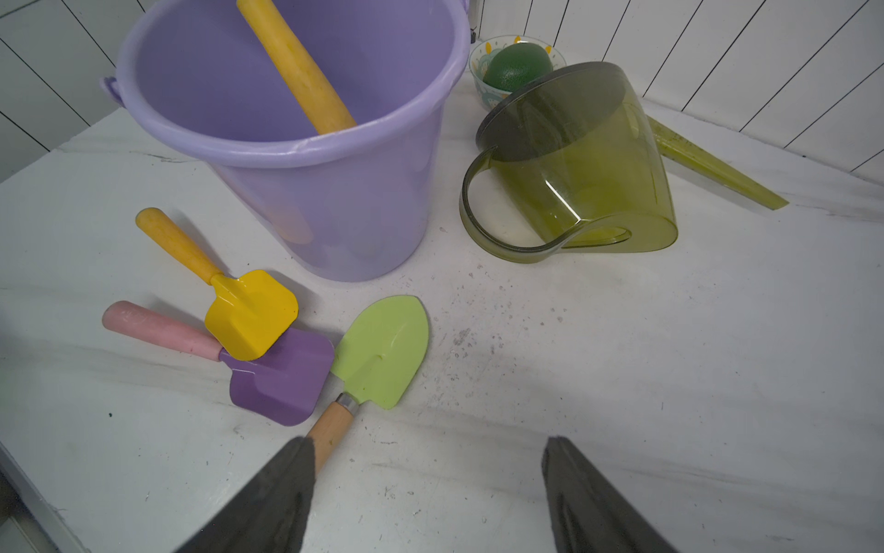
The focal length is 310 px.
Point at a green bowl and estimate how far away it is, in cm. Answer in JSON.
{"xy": [486, 49], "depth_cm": 41.7}
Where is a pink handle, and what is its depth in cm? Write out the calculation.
Location: (127, 317)
Edges: (105, 311), (221, 349)
Span in the image = √((221 − 105)² + (349 − 311)²) = 122 px
Actual span ≈ 10.1 cm
Distance = focal length × actual span ÷ span in the image = 310 × 10.1 ÷ 122 = 25.7 cm
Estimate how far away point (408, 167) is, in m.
0.20
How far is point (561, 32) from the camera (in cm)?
49.1
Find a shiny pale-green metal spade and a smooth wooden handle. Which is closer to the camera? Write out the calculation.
Shiny pale-green metal spade: pixel (382, 348), depth ≈ 28.4 cm
Smooth wooden handle: pixel (311, 91), depth ≈ 18.3 cm
Depths: 18.3 < 28.4
Closer: smooth wooden handle
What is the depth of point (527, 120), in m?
0.29
